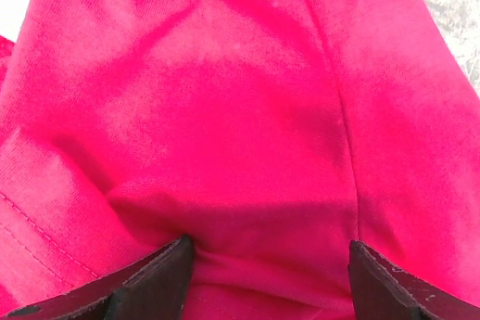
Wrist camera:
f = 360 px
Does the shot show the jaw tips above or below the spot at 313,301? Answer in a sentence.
In the shot, the jaw tips are above the spot at 313,301.
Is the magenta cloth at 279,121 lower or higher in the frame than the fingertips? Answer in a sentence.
In the frame, the magenta cloth at 279,121 appears higher than the fingertips.
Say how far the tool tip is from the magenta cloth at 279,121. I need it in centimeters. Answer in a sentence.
I'd put it at 5.1 cm.
